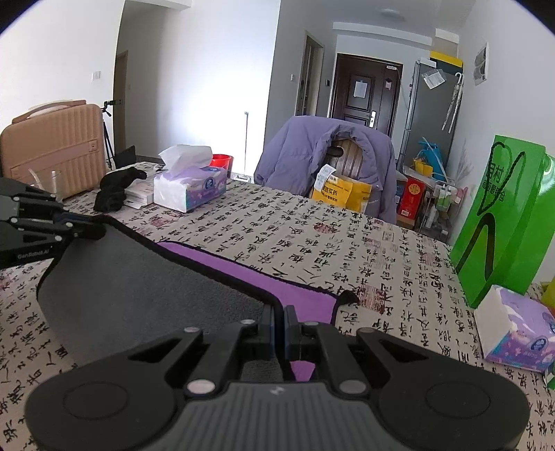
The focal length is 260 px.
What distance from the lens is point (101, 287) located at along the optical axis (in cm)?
19.4

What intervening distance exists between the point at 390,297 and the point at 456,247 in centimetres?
23.7

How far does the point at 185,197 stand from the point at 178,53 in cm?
348.3

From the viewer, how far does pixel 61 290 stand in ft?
0.61

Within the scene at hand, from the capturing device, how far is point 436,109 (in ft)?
6.95

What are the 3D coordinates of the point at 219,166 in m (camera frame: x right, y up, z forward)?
(-0.696, 0.983, 2.852)

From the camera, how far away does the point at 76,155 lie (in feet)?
1.54

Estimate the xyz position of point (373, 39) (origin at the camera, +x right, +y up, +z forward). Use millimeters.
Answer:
(1653, 3696, 3148)

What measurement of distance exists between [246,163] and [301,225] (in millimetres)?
2703

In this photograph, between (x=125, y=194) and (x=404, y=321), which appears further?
(x=125, y=194)

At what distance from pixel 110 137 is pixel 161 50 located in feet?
5.46

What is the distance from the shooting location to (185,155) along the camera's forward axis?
47.9 centimetres

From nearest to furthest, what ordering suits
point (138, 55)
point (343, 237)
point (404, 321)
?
point (404, 321) → point (343, 237) → point (138, 55)

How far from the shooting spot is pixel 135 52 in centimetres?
274.3

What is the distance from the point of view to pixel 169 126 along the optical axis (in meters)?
3.17

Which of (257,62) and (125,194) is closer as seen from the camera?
(125,194)

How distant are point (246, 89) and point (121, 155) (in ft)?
5.08

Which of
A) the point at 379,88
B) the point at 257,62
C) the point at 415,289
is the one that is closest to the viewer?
the point at 415,289

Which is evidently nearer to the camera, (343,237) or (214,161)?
(343,237)

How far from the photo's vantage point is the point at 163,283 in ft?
0.60

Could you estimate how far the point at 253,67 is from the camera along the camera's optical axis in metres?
2.31

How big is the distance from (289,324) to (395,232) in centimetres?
48.3

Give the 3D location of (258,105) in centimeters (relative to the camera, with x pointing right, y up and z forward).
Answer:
(-22.5, 159.5, 252.7)
